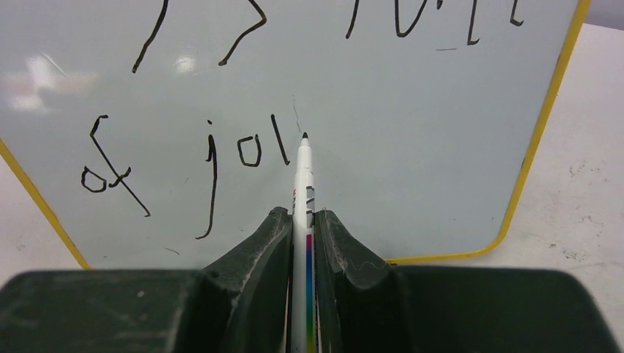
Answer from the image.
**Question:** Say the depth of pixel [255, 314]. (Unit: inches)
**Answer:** Around 1.8 in

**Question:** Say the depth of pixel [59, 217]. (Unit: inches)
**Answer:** Around 9.1 in

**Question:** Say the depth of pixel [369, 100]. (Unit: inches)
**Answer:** Around 7.3 in

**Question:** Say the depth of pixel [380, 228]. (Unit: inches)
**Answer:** Around 9.6 in

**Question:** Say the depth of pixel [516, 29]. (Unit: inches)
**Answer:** Around 6.5 in

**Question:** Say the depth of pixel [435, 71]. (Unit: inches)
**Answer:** Around 7.0 in

